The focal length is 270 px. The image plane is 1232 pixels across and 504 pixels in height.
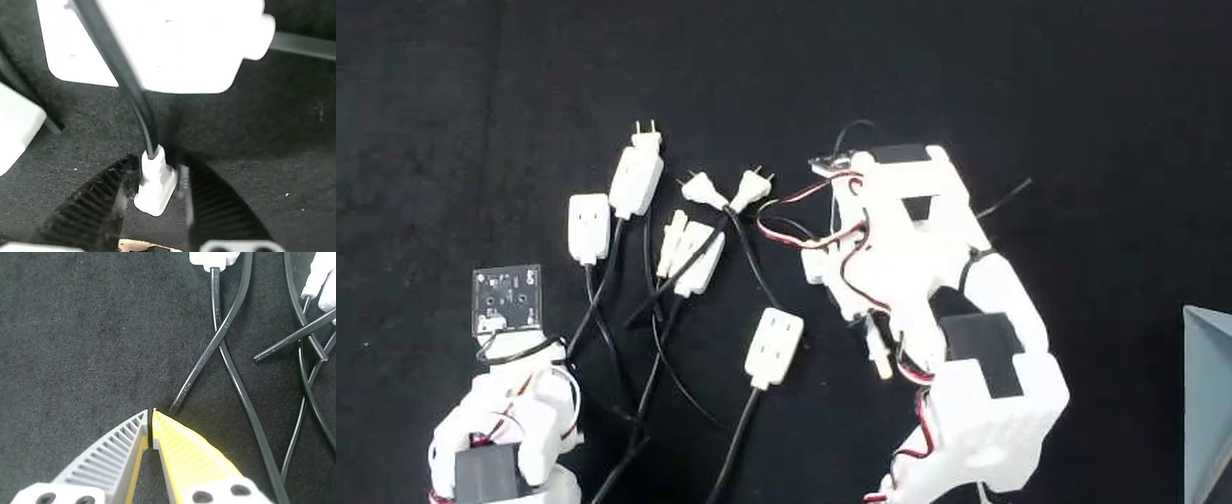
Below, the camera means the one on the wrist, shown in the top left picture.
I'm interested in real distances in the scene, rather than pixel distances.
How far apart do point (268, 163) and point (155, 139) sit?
2.14 inches

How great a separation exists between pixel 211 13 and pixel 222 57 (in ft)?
0.038

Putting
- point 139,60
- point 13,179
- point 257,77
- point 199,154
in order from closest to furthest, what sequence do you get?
point 139,60, point 257,77, point 199,154, point 13,179

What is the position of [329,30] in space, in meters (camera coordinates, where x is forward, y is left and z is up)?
(0.077, -0.044, 0.026)

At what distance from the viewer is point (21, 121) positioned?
0.322ft

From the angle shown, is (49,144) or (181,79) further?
(49,144)

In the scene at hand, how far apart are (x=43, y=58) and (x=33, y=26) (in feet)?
0.037

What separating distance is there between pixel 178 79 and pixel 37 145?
0.087 metres

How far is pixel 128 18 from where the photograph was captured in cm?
6.2

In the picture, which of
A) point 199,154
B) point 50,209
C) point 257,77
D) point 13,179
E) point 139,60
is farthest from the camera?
point 50,209

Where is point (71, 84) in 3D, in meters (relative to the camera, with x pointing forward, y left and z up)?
(0.100, 0.035, 0.015)

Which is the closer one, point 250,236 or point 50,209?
point 250,236

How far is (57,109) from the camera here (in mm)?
110

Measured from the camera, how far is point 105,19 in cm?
6.2

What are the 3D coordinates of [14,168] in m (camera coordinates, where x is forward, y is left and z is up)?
(0.146, 0.083, -0.023)

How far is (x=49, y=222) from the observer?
0.086 meters

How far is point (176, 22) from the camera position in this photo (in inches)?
2.50

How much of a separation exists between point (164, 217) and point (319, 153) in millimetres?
95

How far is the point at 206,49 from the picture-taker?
68 mm

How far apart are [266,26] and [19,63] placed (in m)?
0.081

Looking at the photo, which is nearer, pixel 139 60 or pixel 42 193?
pixel 139 60

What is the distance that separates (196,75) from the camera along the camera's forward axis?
74 millimetres

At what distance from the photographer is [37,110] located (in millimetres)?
102
